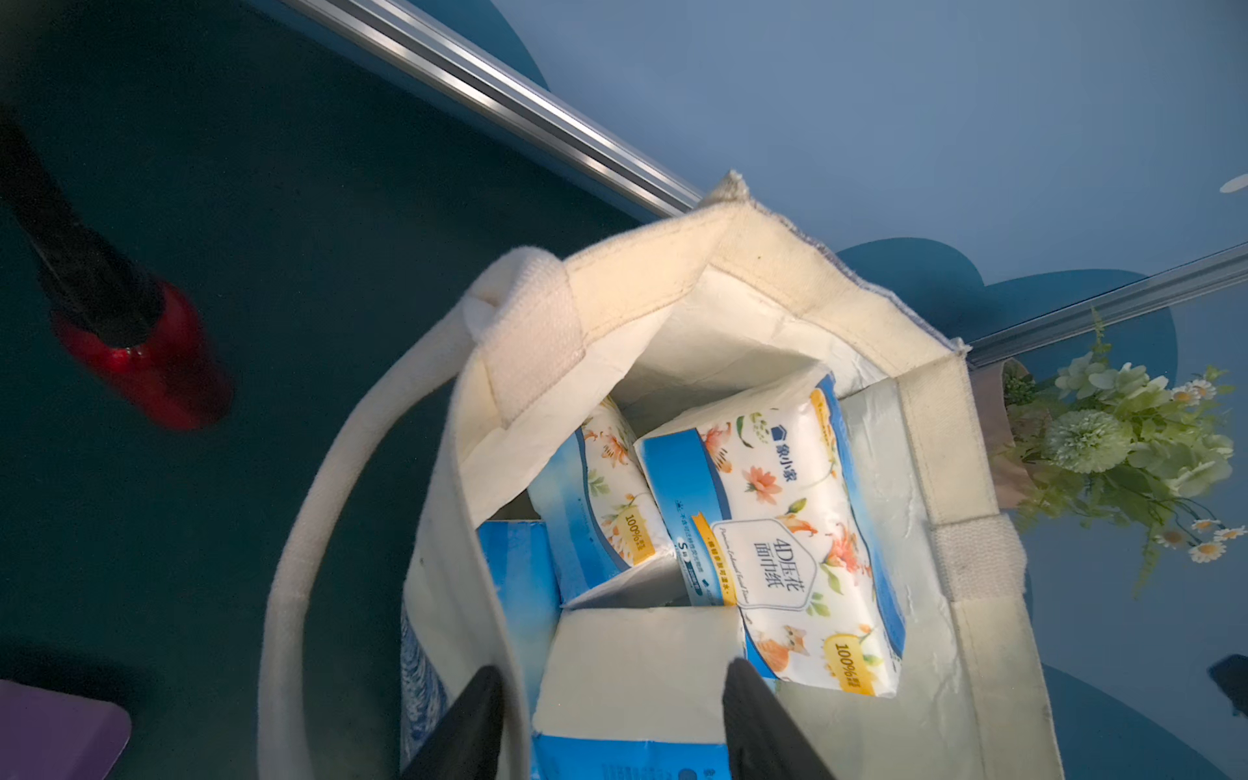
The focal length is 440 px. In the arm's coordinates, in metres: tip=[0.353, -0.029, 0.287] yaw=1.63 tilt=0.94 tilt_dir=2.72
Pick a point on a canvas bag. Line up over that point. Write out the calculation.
Canvas bag: pixel (626, 299)
Spot straight below the gripper: (415, 603)
Error right in the picture ≈ 0.015 m
Error up in the picture ≈ 0.101 m
Picture right, in the arm's axes = (cos(yaw), sin(yaw)) = (cos(1.63), sin(1.63)) = (-0.059, 0.998)
Picture up, in the arm's axes = (-sin(yaw), cos(yaw)) = (-0.998, -0.059)
Move = error right × picture right + error up × picture up = 0.015 × (-0.059, 0.998) + 0.101 × (-0.998, -0.059) = (-0.102, 0.009) m
Goal = tip + move = (0.353, -0.029) + (-0.102, 0.009) = (0.251, -0.020) m
Distance to move = √((-0.102)² + 0.009²) = 0.102 m
Lined up before the move (within 0.02 m)? 0.102 ≥ 0.02, so no
